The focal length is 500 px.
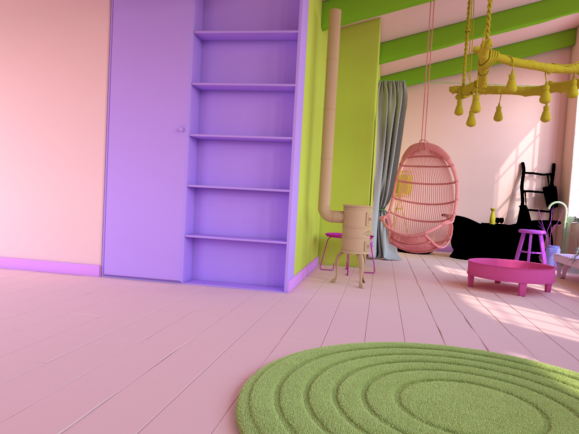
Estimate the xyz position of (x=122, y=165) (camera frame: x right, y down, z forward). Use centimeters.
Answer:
(-159, -55, 476)

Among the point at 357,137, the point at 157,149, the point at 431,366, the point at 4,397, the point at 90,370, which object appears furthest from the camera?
the point at 357,137

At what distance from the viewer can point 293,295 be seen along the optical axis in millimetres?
4473

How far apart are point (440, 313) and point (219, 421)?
103 inches

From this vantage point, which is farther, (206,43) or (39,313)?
(206,43)

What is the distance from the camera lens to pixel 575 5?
22.8 feet

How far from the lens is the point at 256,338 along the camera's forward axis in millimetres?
3048

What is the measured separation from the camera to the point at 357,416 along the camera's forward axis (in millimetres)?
1901

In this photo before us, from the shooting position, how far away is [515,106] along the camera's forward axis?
921cm

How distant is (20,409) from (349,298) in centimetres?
301

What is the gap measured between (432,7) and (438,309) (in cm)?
420

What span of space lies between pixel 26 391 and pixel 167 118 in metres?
3.07

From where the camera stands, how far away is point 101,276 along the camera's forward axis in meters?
4.88

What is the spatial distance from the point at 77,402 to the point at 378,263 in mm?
5541

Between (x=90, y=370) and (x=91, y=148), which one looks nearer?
(x=90, y=370)

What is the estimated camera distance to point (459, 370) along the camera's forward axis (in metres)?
2.51

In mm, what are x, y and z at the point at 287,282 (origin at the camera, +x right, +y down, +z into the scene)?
(-18, 539, 4542)

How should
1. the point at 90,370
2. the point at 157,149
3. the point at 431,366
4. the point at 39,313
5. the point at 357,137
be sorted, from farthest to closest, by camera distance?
the point at 357,137, the point at 157,149, the point at 39,313, the point at 431,366, the point at 90,370

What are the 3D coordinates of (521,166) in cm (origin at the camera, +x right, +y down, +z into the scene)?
(427, -103, 923)

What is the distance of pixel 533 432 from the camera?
6.10 feet

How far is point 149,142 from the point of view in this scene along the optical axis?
470 cm

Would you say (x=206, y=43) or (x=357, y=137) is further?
(x=357, y=137)

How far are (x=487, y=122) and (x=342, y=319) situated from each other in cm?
702
